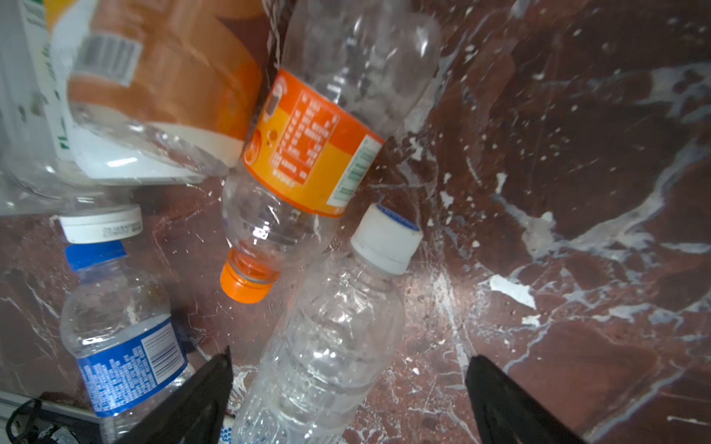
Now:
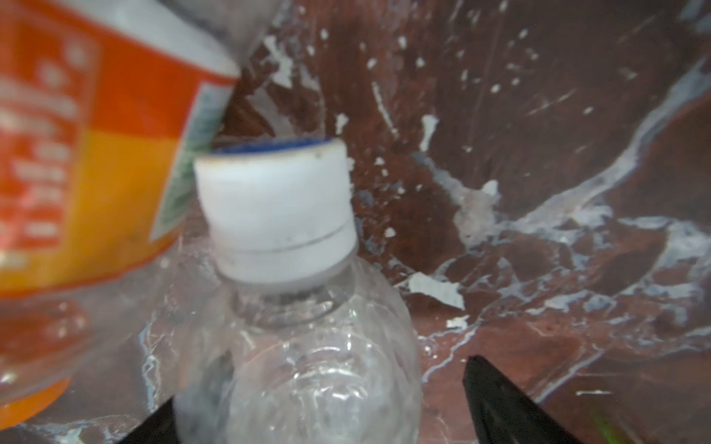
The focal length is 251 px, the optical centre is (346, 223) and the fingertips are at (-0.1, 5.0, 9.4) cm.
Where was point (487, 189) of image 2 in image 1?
[545, 217]
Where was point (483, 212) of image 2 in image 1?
[544, 233]
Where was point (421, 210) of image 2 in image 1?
[497, 230]
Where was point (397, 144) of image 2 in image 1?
[481, 189]
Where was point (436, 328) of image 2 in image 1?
[512, 324]
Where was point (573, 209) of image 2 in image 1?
[618, 234]
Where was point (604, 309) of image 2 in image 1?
[672, 324]
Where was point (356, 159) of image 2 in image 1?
[454, 197]
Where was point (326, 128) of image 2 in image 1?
[437, 180]
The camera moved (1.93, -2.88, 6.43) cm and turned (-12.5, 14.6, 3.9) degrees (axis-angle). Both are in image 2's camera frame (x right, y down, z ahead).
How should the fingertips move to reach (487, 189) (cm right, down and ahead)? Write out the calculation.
In image 1: (545, 217)
Lens distortion: small
With the camera's turn undone = (545, 217) rotated by (12.5, -14.6, -3.9) degrees = (459, 156)
Shift in y = 156 − 189 = -33 px
Pixels from centre = 156 − 223 = -67 px
Depth = (focal length × move down − pixels from centre × move ahead) / shift = (251 × (-2.88) − (-67) × 6.43) / (-33) = (-722.88 − (-430.81)) / (-33) = -292.07 / (-33) = 8.9 cm
Right of the camera = (x − centre x) × depth / focal length = (487 − 346) × 8.9 / 251 = 5.0 cm
Down from the camera = (y − centre y) × depth / focal length = (189 − 223) × 8.9 / 251 = -1.2 cm
Offset = (right, down, depth) − fingertips = (5.0, -1.2, 8.9) − (-0.1, 5.0, 9.4) = (5.1, -6.2, -0.5) cm
Is that point where the fingertips would close? no
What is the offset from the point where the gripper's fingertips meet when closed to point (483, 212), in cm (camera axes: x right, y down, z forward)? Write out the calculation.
In image 1: (544, 233)
Lens distortion: small
With the camera's turn undone = (544, 233) rotated by (12.5, -14.6, -3.9) degrees = (457, 170)
Shift in y = 170 − 212 = -42 px
Pixels from centre = 170 − 223 = -53 px
Depth = (focal length × move down − pixels from centre × move ahead) / shift = (251 × (-2.88) − (-53) × 6.43) / (-42) = (-722.88 − (-340.79)) / (-42) = -382.09 / (-42) = 9.1 cm
Right of the camera = (x − centre x) × depth / focal length = (483 − 346) × 9.1 / 251 = 5.0 cm
Down from the camera = (y − centre y) × depth / focal length = (212 − 223) × 9.1 / 251 = -0.4 cm
Offset = (right, down, depth) − fingertips = (5.0, -0.4, 9.1) − (-0.1, 5.0, 9.4) = (5.1, -5.4, -0.3) cm
Is that point where the fingertips would close? no
